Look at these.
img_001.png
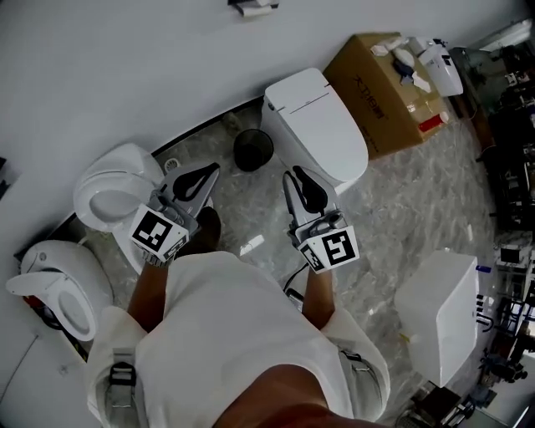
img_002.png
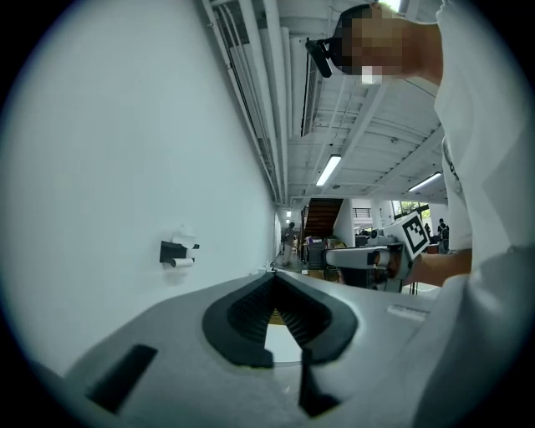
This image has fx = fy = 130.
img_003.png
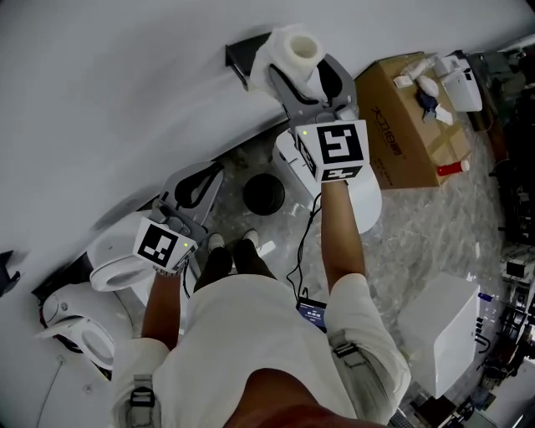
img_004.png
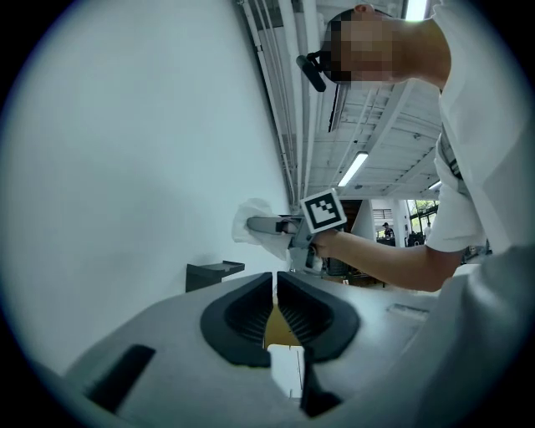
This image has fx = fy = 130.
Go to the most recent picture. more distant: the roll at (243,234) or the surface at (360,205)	the surface at (360,205)
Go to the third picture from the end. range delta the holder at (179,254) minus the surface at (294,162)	-2.36 metres
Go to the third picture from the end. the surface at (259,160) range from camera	2.44 metres
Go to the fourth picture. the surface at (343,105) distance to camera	1.27 metres
